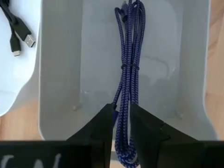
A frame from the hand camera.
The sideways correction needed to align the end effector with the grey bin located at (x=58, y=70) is 5.9 cm left.
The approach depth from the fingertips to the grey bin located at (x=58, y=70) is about 4.9 cm.
